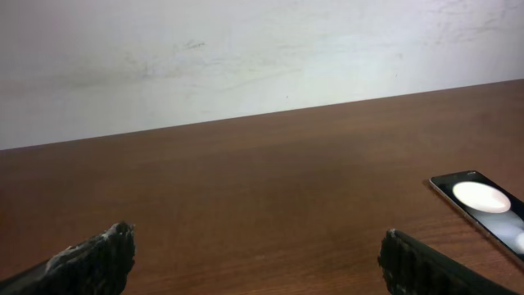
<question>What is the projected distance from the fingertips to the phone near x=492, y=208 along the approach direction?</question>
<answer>18.1 cm</answer>
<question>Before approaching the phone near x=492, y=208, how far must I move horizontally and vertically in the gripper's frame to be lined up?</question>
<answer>27.6 cm right, 13.2 cm down</answer>
